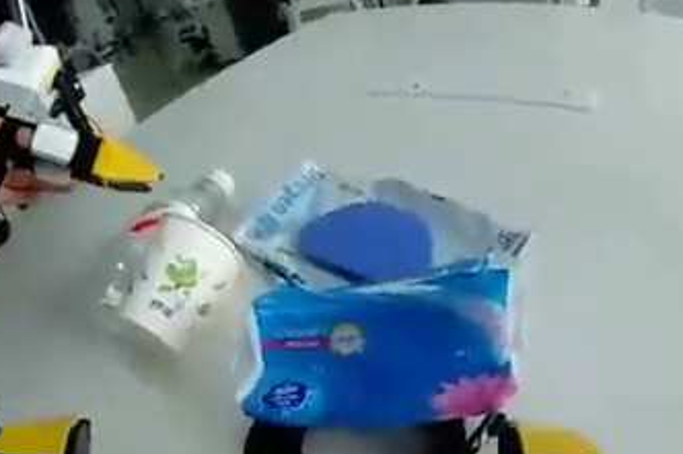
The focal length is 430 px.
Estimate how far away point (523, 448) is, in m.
0.087
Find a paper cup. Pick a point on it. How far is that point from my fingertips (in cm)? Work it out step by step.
Where the fingertips would meet: at (321, 412), depth ≈ 12.8 cm
Paper cup: at (188, 276), depth ≈ 27.8 cm
Ahead = object depth − fingertip depth = 27.8 − 12.8 = 15.0 cm
Right of the fingertips ≈ -7.5 cm
Down from the fingertips ≈ -2.9 cm
Distance = √(ahead² + right² + down²) = √(15.0² + (-7.5)² + (-2.9)²) = 17.0 cm
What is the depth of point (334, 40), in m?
0.868
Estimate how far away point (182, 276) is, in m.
0.275
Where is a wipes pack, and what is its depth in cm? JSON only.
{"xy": [393, 354], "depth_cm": 19.5}
